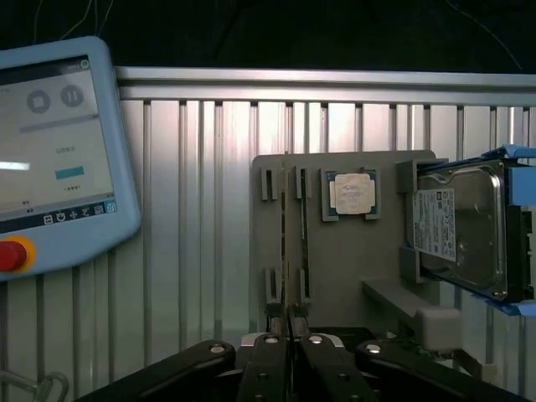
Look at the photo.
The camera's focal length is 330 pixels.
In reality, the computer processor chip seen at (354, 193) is 43 millimeters wide.
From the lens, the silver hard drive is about 249 millimeters away.
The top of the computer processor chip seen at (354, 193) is 22 millimeters above the tabletop.
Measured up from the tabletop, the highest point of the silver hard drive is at 152 millimeters.
